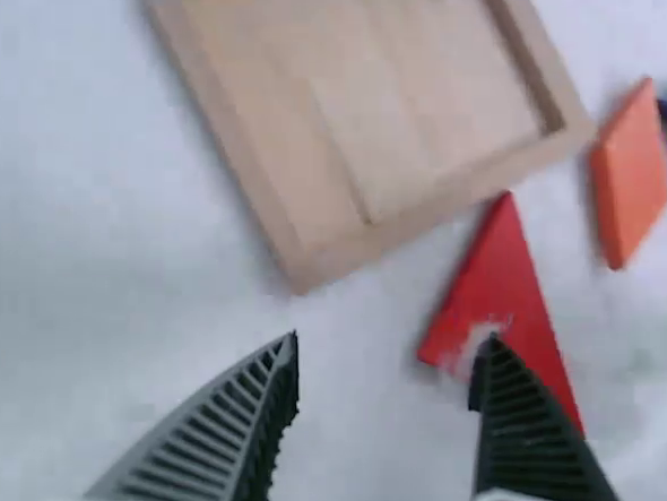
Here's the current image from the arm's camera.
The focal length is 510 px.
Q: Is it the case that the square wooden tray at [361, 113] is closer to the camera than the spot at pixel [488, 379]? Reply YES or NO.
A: NO
